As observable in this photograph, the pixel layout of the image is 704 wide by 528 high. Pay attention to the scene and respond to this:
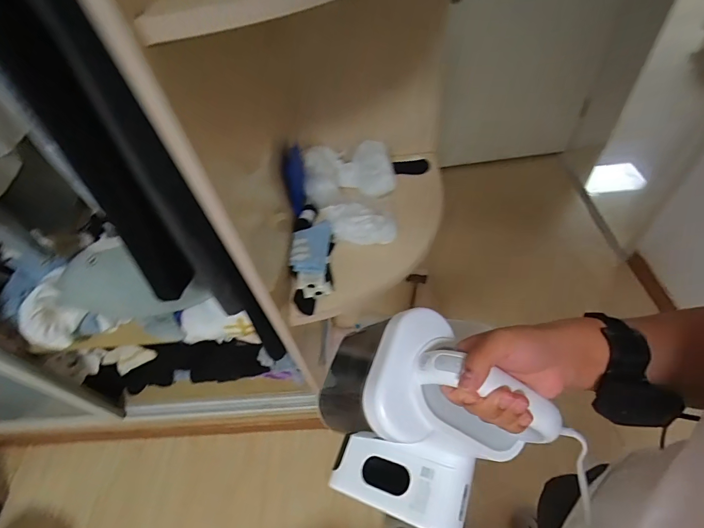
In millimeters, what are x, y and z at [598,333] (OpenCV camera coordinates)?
(241, 68, 365)

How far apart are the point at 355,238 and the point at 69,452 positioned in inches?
60.15

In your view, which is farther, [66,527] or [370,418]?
[66,527]

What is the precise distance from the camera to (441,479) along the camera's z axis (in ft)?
1.446

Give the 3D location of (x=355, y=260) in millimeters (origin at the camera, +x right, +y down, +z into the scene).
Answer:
(8, -10, 944)

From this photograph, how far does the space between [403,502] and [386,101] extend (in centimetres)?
109.5

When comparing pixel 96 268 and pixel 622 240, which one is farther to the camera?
pixel 622 240

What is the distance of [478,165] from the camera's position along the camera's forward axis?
216.5cm

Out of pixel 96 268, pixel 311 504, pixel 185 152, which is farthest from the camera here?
pixel 311 504

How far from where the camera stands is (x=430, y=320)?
424 mm

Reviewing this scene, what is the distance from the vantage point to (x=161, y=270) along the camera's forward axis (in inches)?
28.26

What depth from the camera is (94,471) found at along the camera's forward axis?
146.1cm

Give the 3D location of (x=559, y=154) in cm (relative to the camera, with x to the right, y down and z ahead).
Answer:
(121.8, -64.2, 219.9)

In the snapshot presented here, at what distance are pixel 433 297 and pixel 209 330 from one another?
135.9 centimetres

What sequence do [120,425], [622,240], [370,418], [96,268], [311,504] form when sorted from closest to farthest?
1. [370,418]
2. [96,268]
3. [311,504]
4. [120,425]
5. [622,240]

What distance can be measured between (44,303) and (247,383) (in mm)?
691

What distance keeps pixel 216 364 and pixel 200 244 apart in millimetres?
815

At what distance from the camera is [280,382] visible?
4.517 ft

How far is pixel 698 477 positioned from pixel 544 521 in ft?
2.706

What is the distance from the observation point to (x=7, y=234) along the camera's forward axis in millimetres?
881

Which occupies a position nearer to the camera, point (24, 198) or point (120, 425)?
point (24, 198)

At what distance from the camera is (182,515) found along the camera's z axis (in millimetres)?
1342

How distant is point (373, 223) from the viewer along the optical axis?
36.40 inches
